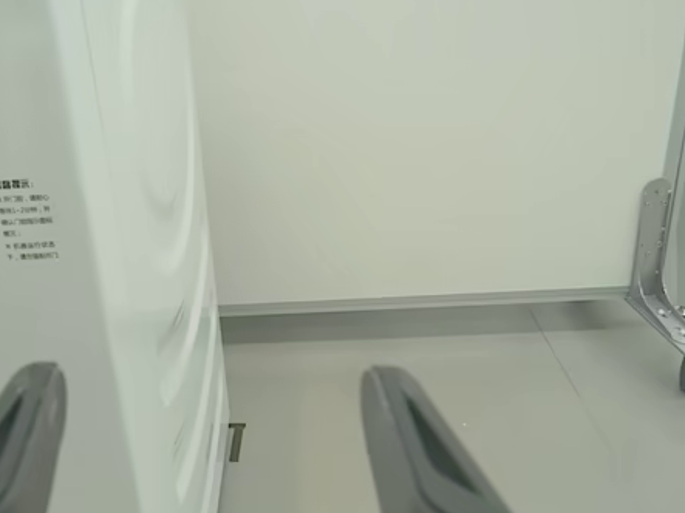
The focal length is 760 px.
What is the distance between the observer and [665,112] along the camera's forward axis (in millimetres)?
1051

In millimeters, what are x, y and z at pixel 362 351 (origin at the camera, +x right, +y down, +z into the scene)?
(27, 141, 1141)

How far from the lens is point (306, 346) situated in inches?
45.37

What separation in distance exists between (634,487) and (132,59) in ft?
2.294

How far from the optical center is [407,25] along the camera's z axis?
96.6 centimetres

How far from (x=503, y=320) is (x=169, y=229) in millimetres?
755

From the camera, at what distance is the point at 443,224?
108.7cm

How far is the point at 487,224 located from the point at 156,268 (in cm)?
65.7

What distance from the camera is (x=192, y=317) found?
667mm

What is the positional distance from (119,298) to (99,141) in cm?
9.2

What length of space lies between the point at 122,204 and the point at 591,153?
775 millimetres

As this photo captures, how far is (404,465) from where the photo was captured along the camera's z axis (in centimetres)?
9.1

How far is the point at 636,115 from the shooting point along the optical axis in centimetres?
104.9

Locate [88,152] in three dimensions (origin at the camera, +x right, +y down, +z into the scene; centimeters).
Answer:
(-12.9, -5.4, 37.5)

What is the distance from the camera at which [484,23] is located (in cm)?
97.6

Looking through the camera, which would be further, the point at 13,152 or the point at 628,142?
the point at 628,142

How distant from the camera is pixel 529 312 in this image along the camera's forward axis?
4.099 ft

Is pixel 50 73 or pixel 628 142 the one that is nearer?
pixel 50 73

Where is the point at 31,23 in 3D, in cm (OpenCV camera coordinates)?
(-14.2, -10.9, 33.5)

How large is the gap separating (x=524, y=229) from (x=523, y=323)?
178mm
